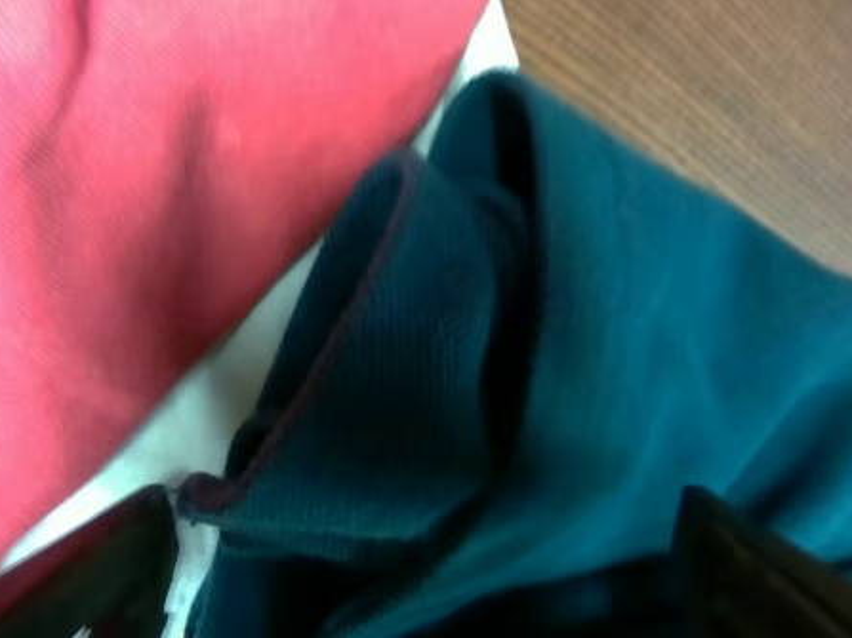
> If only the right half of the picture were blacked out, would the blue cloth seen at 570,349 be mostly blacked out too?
yes
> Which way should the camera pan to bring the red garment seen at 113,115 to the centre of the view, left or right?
left
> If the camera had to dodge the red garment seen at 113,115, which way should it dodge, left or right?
right
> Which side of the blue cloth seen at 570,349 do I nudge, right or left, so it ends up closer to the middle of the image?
right
